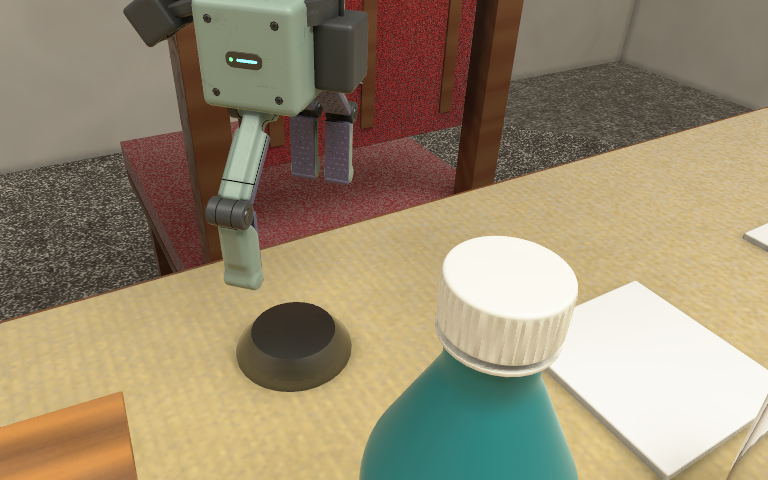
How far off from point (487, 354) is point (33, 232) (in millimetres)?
2044

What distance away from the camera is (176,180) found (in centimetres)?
109.9

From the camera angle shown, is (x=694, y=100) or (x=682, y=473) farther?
(x=694, y=100)

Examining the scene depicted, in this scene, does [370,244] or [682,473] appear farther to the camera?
[370,244]

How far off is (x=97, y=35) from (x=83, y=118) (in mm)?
310

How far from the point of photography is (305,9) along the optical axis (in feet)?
0.927

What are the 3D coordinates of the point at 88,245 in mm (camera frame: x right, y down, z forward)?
(-901, 17, 1798)

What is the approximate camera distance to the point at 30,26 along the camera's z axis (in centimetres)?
195.5

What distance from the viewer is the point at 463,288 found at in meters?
0.133

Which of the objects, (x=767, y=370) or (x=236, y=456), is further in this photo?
(x=767, y=370)

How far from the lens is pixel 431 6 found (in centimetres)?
81.9

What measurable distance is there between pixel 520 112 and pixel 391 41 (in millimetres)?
2146

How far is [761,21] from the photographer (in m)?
2.852

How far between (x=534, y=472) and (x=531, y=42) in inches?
129.07

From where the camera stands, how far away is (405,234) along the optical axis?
567 millimetres

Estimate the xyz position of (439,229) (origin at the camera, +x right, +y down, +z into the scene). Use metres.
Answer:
(0.054, -0.010, 0.577)

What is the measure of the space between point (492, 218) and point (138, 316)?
13.43 inches

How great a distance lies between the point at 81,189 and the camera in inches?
81.53

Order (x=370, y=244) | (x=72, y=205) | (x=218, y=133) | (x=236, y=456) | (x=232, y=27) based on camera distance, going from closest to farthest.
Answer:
(x=232, y=27)
(x=236, y=456)
(x=370, y=244)
(x=218, y=133)
(x=72, y=205)

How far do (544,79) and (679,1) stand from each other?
0.815 meters

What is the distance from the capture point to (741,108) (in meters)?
3.001

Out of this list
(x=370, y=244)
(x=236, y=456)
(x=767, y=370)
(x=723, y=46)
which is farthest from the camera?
(x=723, y=46)

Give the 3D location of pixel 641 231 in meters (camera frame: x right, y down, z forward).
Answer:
(0.257, -0.008, 0.589)
